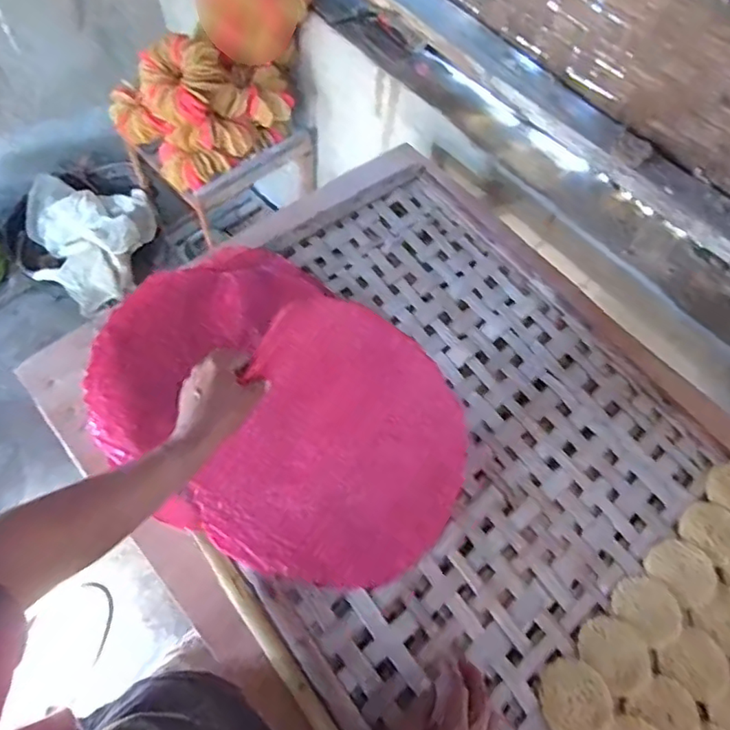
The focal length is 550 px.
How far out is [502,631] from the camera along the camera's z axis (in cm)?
63.4

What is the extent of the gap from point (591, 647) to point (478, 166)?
807 millimetres

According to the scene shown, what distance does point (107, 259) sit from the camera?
147.3 centimetres

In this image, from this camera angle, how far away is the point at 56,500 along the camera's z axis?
442mm

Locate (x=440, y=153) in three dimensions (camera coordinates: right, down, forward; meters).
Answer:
(0.148, -0.414, 1.070)

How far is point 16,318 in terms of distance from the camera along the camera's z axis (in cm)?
159.5

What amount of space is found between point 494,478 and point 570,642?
204mm

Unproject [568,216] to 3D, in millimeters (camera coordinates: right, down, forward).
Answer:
(353, -256, 942)

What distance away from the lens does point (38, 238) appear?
61.43 inches

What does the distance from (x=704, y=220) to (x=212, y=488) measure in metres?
0.796

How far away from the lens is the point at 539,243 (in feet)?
3.282

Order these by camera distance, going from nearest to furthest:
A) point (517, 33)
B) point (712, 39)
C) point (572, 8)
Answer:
point (712, 39), point (572, 8), point (517, 33)

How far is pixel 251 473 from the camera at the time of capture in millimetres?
643

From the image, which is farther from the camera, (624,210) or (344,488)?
(624,210)

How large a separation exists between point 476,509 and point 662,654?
25.6 centimetres

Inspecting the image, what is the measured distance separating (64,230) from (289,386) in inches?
50.11

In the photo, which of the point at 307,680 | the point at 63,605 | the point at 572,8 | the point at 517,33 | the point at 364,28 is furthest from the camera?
the point at 63,605

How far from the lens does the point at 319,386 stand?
66.5cm

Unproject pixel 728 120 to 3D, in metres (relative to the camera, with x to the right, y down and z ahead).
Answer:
(0.525, -0.352, 0.783)

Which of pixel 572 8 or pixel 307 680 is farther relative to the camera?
pixel 572 8

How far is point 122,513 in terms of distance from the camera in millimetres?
479

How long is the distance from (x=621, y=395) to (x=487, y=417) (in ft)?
0.649

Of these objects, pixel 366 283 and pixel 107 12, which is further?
pixel 107 12
